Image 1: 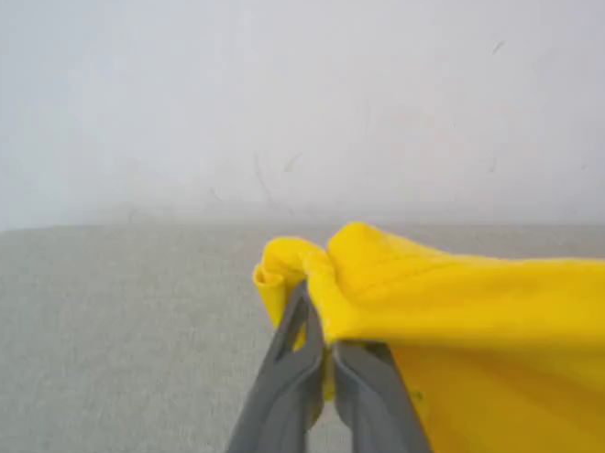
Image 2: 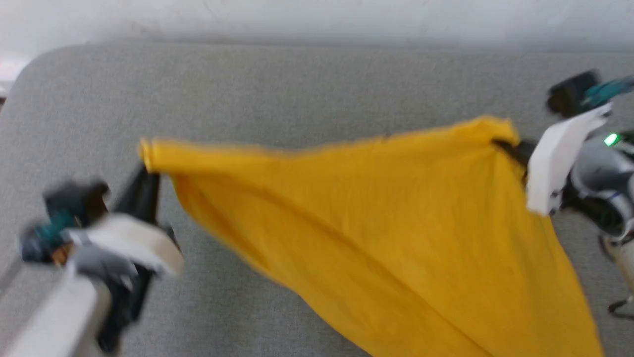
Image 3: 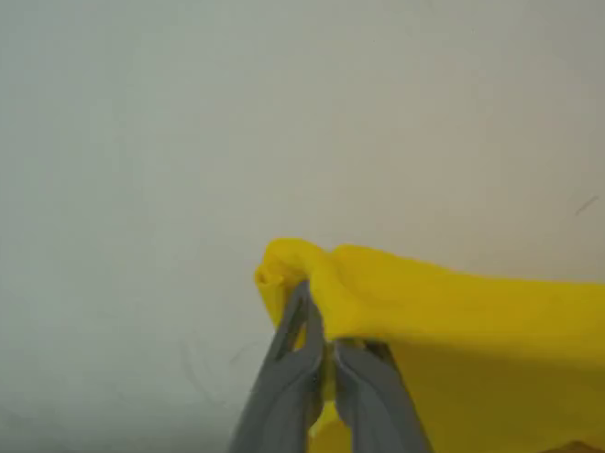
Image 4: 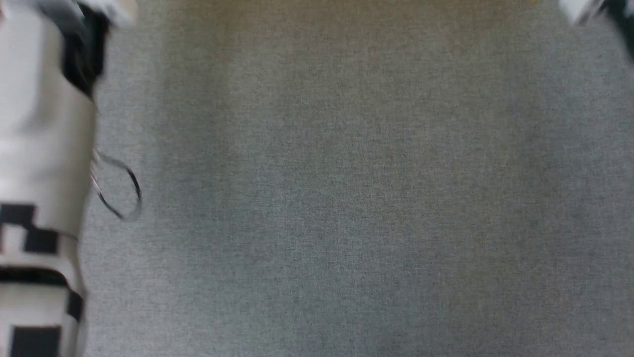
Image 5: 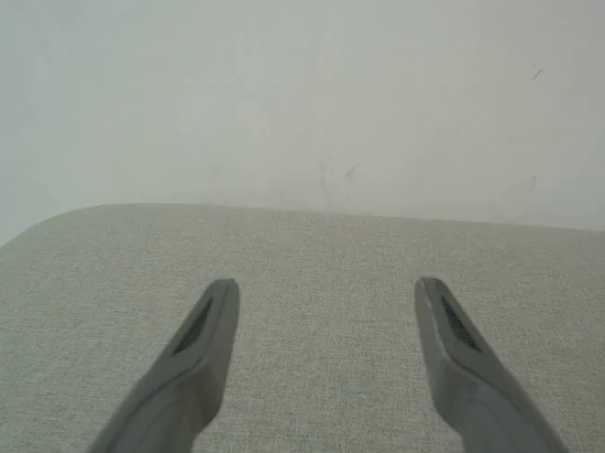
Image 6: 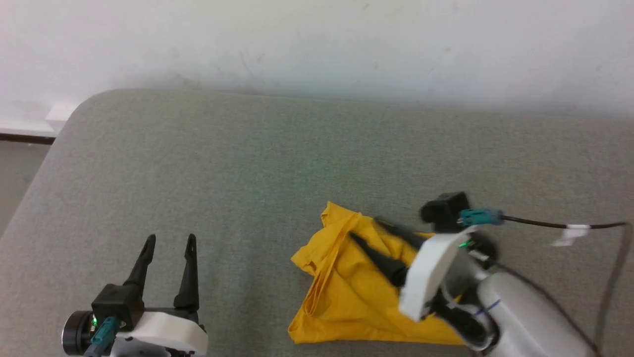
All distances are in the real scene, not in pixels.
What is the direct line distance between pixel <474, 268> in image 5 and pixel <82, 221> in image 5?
about 38.2 centimeters
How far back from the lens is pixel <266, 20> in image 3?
about 25.0 centimeters
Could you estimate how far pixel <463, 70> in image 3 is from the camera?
about 25.3 centimeters
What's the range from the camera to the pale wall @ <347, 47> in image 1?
about 43.2 centimeters
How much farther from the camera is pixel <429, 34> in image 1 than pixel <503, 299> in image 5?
11.3 centimeters
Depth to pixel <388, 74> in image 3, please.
about 25.6 centimeters
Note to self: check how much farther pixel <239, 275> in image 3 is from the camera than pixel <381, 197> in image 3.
about 4.4 centimeters
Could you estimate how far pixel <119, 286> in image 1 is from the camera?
about 35.6 centimeters
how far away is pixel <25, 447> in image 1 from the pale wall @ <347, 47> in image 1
about 39.5 centimeters
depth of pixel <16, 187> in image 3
about 26.9 centimeters
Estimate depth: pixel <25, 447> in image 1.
about 25.3 centimeters
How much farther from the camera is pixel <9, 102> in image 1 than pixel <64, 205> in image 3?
21.8 centimeters
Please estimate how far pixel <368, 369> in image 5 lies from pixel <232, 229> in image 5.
about 22.1 centimeters
